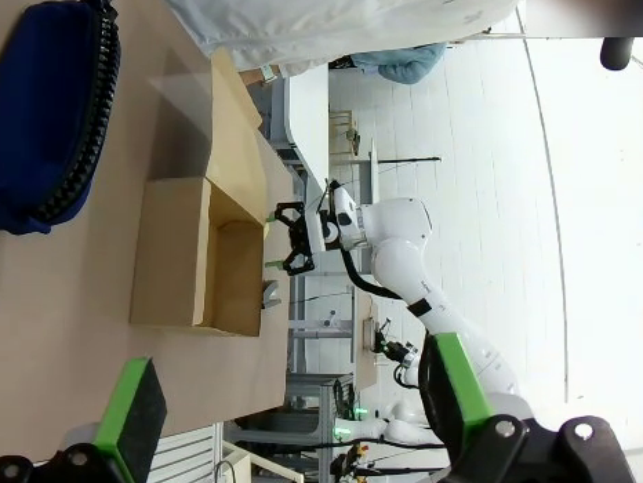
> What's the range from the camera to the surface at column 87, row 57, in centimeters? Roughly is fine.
around 37 centimeters
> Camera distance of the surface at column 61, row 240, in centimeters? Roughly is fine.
around 44 centimeters
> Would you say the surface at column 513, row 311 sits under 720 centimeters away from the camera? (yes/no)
yes
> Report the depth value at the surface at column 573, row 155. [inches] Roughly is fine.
around 166 inches
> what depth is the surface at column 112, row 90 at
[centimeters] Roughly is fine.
around 36 centimeters
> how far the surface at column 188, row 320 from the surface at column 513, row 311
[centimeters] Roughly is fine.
around 402 centimeters
